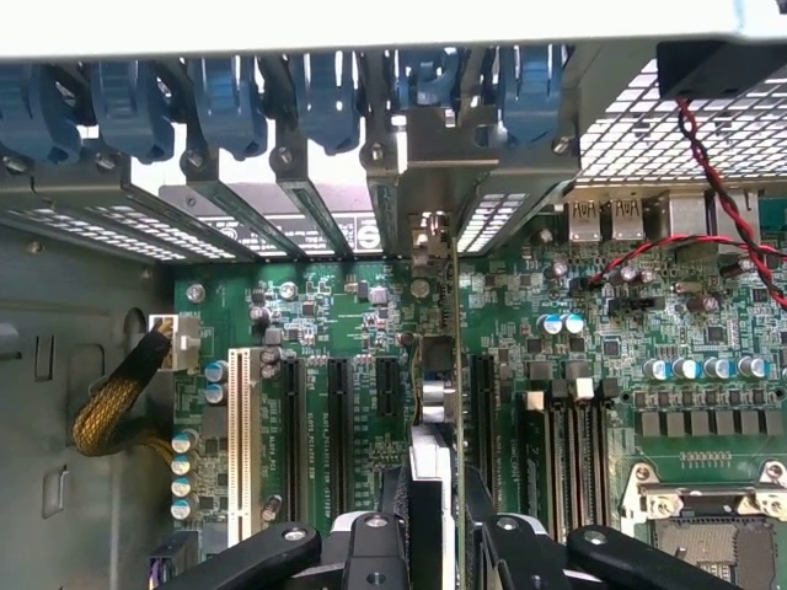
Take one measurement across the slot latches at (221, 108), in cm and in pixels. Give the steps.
Real size ~ 1.1 cm
Edges: (198, 114), (254, 100)
Size in pixels = sqrt((254 - 198)**2 + (114 - 100)**2) = 58 px
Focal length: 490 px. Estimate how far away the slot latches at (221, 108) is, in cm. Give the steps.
Distance from the camera = focal length * real size / size in pixels = 490 * 1.1 / 58 = 9.3 cm
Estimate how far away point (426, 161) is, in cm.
10.5
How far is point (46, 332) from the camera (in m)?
0.15
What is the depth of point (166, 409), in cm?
21.3
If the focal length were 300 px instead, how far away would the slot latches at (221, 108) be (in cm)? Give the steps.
Distance from the camera = focal length * real size / size in pixels = 300 * 1.1 / 58 = 5.7 cm
